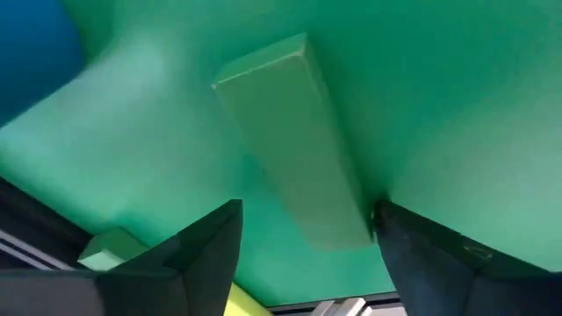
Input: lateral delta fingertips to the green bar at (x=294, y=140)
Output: Left 0.7 cm.
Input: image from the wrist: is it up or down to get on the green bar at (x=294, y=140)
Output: Up.
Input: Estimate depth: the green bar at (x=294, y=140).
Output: 7.8 cm.
